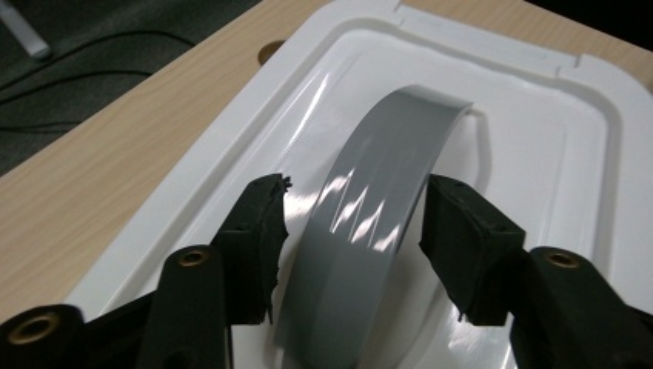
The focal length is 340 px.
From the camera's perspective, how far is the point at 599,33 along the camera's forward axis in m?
0.367

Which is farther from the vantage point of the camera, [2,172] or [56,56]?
[56,56]

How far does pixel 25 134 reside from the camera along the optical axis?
3.668ft

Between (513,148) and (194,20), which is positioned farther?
(194,20)

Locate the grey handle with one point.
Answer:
[370, 231]

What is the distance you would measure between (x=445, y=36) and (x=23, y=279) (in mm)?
403

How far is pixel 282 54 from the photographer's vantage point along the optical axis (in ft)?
0.982

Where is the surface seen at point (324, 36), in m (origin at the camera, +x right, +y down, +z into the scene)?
(-0.002, -0.139, 0.310)

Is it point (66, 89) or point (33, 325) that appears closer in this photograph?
point (33, 325)

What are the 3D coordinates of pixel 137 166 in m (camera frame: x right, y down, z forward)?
(-0.166, -0.016, 0.292)

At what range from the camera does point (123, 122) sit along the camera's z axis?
31.6 centimetres

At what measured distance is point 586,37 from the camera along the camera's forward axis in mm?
364

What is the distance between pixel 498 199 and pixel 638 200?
3.78 inches

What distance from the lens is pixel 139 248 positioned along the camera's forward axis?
0.729ft

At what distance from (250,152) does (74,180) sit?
0.525 feet

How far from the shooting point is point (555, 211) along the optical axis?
24.6 cm

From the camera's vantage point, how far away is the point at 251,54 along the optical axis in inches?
14.08

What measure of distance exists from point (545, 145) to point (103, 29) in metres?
1.674
